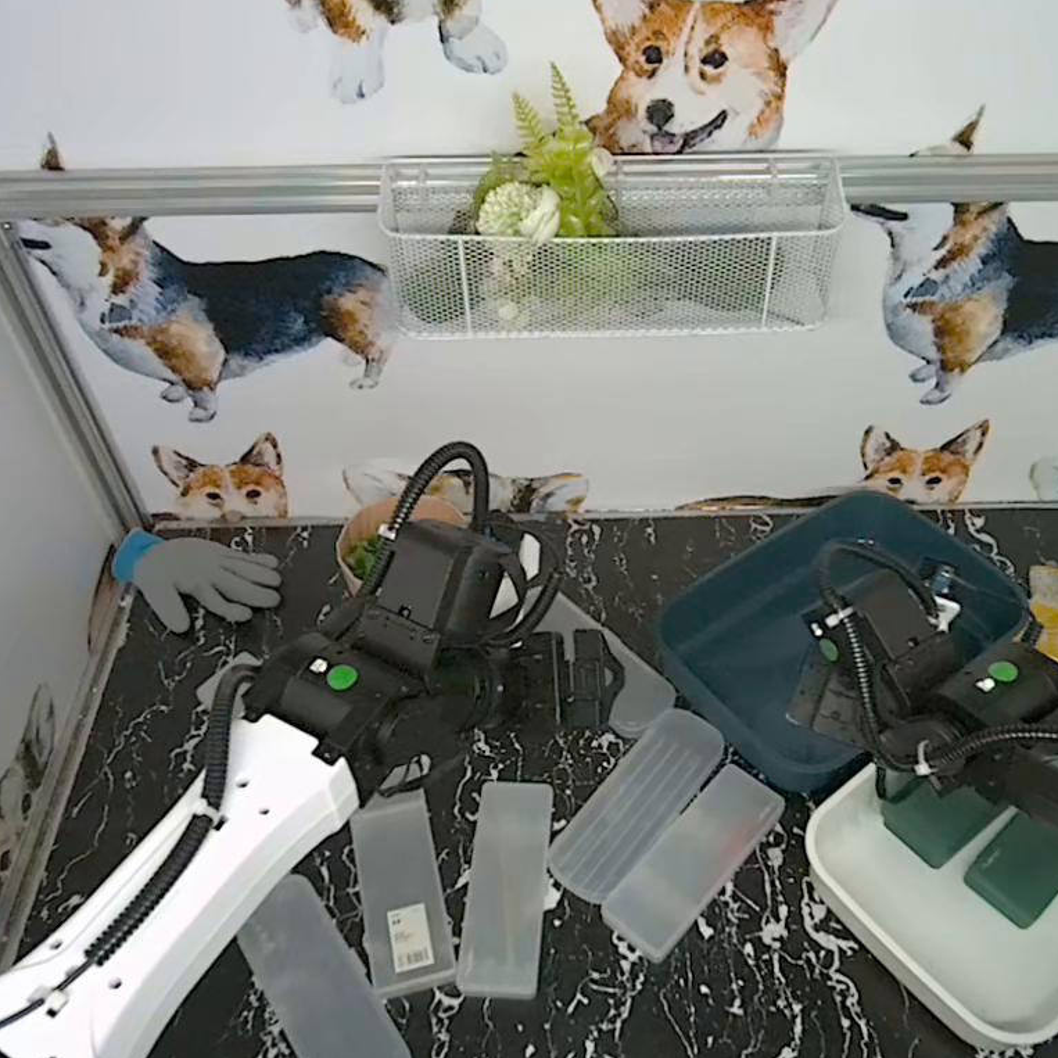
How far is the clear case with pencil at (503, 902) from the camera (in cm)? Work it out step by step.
Edge pixels: (495, 1000), (511, 805)
Actual span ≈ 17.6 cm
Apparent span = √((511 − 495)² + (1000 − 805)²) = 196 px
Focal length ≈ 1040 px
Distance from the camera = focal length × actual span ÷ apparent span = 1040 × 17.6 ÷ 196 = 93.4 cm
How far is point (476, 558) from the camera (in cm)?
58.2
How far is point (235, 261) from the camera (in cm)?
102.9
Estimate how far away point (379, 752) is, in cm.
52.7
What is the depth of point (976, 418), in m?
1.18
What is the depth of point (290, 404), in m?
1.15
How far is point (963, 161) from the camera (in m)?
0.96
